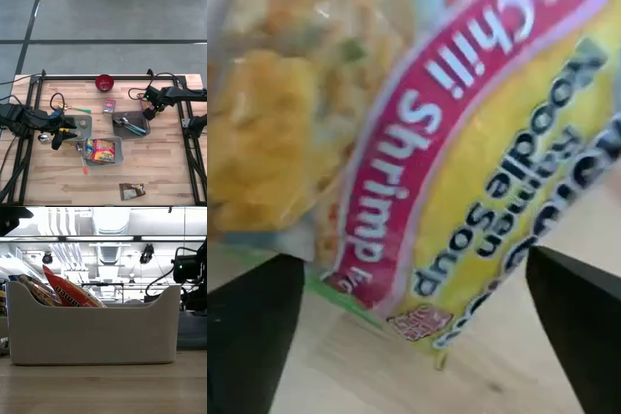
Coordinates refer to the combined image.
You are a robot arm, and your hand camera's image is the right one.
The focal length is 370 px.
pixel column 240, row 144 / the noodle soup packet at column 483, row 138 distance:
0.05 m
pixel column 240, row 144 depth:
0.06 m
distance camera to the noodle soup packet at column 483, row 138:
0.08 m
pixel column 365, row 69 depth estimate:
0.07 m
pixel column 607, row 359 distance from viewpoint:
0.08 m
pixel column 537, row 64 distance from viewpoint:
0.07 m
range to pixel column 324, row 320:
0.13 m
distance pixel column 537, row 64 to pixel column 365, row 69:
0.03 m
